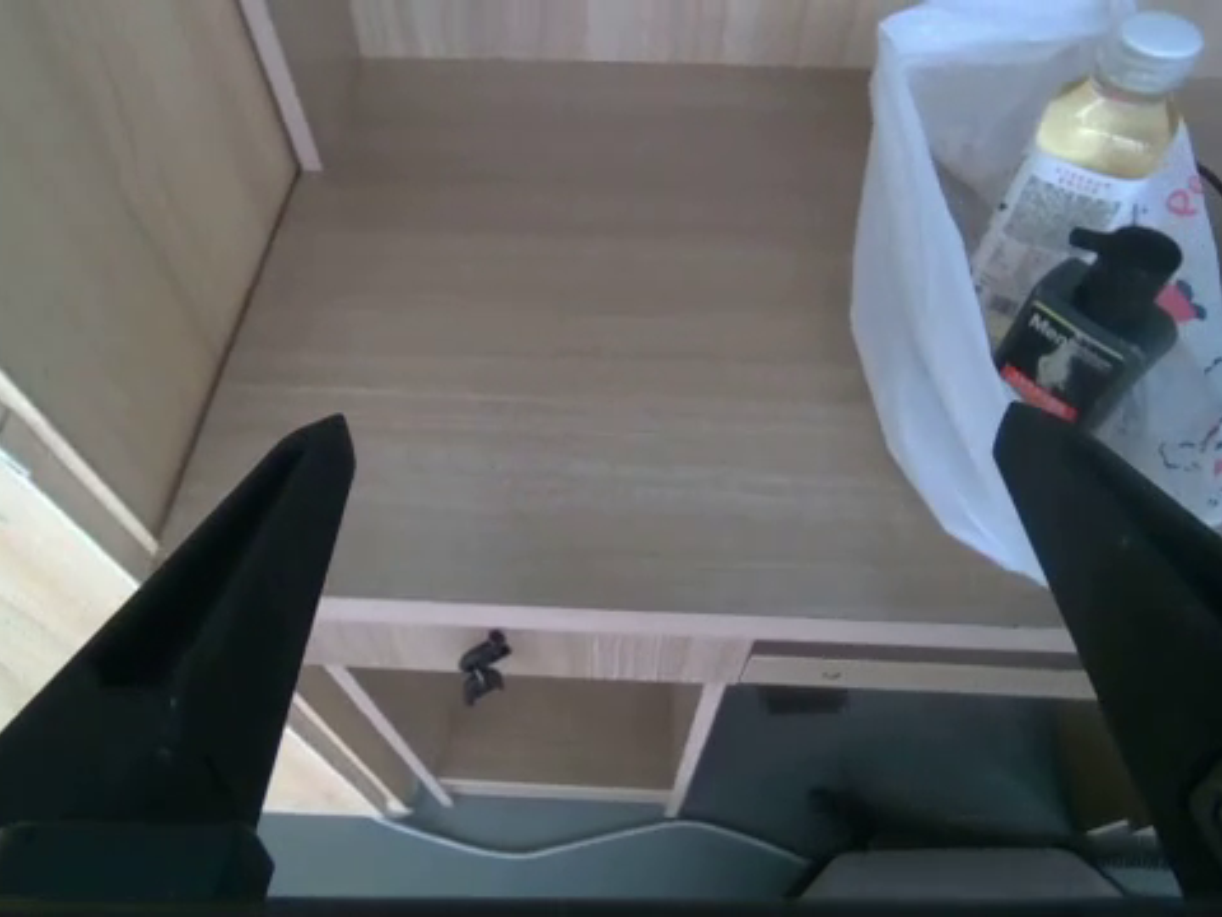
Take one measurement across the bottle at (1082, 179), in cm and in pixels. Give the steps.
Actual span ≈ 5.6 cm
Opposite edges: (1030, 153), (1130, 203)
Span in the image = sqrt((1130 - 1030)^2 + (203 - 153)^2) = 112 px
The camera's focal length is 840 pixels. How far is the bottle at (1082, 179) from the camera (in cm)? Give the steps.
Depth = focal length * actual span / span in the image = 840 * 5.6 / 112 = 42.0 cm
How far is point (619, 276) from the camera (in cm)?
54.8
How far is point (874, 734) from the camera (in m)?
1.107
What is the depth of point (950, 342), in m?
0.391
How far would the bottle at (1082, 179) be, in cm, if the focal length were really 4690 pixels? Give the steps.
Depth = focal length * actual span / span in the image = 4690 * 5.6 / 112 = 234.5 cm
